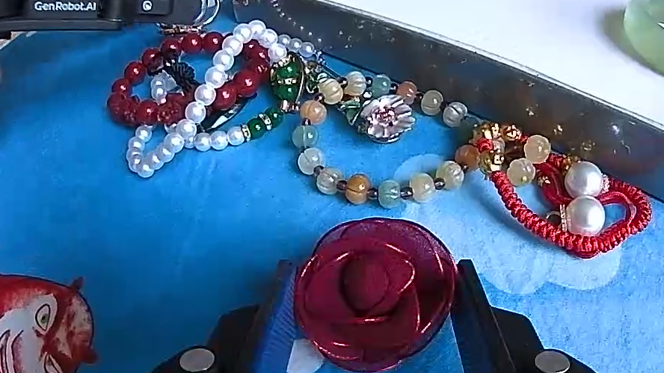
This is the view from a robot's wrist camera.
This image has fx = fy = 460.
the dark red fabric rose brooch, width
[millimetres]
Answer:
37 mm
